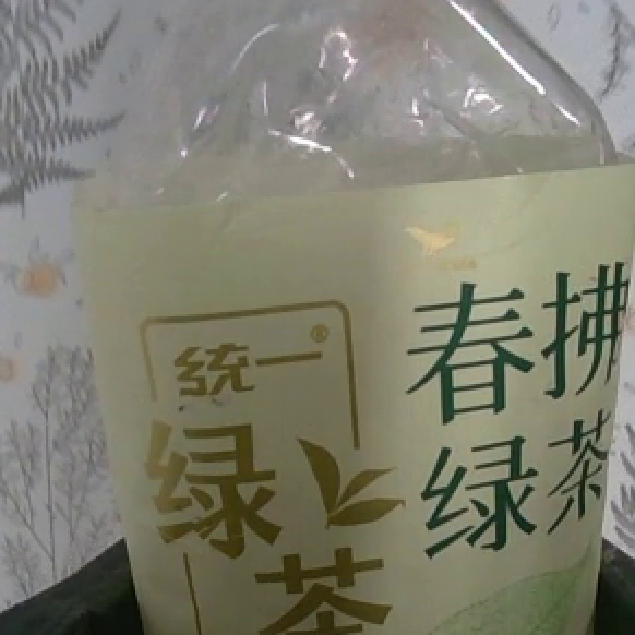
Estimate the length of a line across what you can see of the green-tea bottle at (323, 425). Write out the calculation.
Actual span ≈ 5.7 cm
Edges: (108, 425), (612, 425)
Apparent span = 612 - 108 = 504 px
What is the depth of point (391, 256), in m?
0.080
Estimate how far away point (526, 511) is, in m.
0.094
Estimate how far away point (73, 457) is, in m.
0.365
